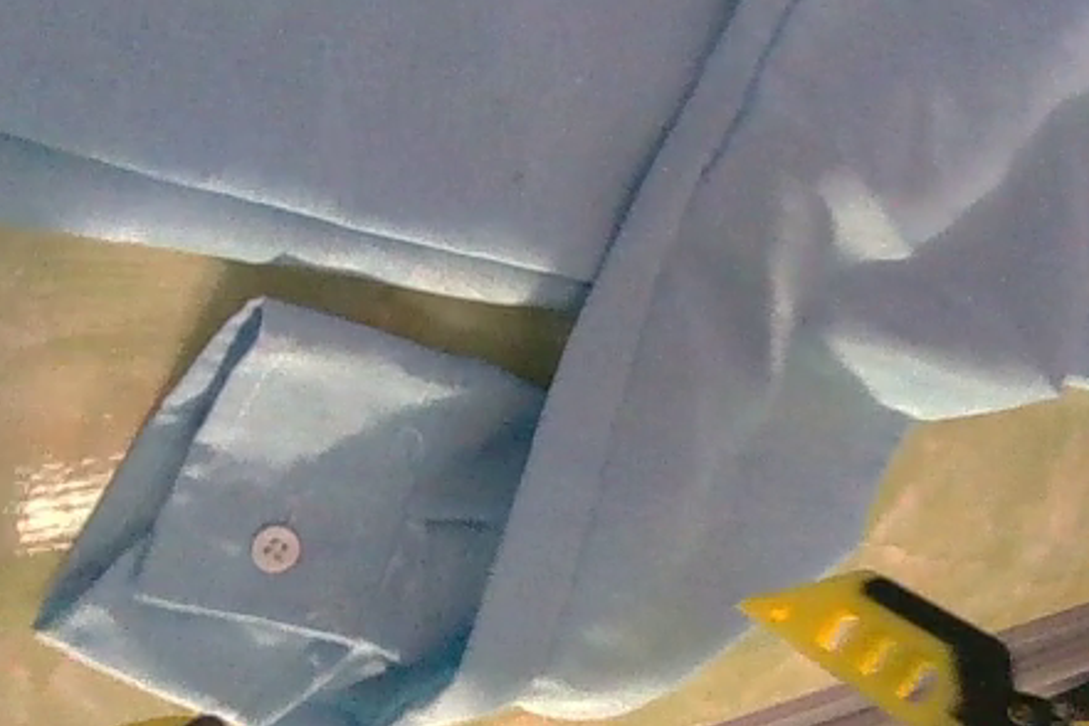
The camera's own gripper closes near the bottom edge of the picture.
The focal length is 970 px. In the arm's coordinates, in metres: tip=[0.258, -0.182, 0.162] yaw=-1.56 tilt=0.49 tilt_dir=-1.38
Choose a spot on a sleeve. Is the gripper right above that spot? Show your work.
Sleeve: at (660, 430)
Where the gripper would land: (321, 280)
Offset right in the image: about 0.078 m
Offset up in the image: about -0.044 m
Image right, in the arm's axes = (cos(yaw), sin(yaw)) = (cos(-1.56), sin(-1.56)) = (0.011, -1.000)
Image up, in the arm's axes = (-sin(yaw), cos(yaw)) = (1.000, 0.011)
Move = offset right * image right + offset up * image up = 0.078 * (0.011, -1.000) + (-0.044) * (1.000, 0.011) = (-0.043, -0.078) m
Target = tip + move = (0.258, -0.182) + (-0.043, -0.078) = (0.215, -0.260) m
Distance to move = sqrt((-0.043)^2 + (-0.078)^2) = 0.089 m
Lined up (within 0.02 m)? 0.089 >= 0.02, so no
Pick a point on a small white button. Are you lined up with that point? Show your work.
Small white button: at (275, 544)
Where the gripper would land: (321, 280)
Offset right in the image: about -0.020 m
Offset up in the image: about -0.062 m
Image right, in the arm's axes = (cos(yaw), sin(yaw)) = (cos(-1.56), sin(-1.56)) = (0.011, -1.000)
Image up, in the arm's axes = (-sin(yaw), cos(yaw)) = (1.000, 0.011)
Move = offset right * image right + offset up * image up = -0.020 * (0.011, -1.000) + (-0.062) * (1.000, 0.011) = (-0.062, 0.019) m
Target = tip + move = (0.258, -0.182) + (-0.062, 0.019) = (0.196, -0.163) m
Distance to move = sqrt((-0.062)^2 + 0.019^2) = 0.065 m
Lined up (within 0.02 m)? 0.065 >= 0.02, so no
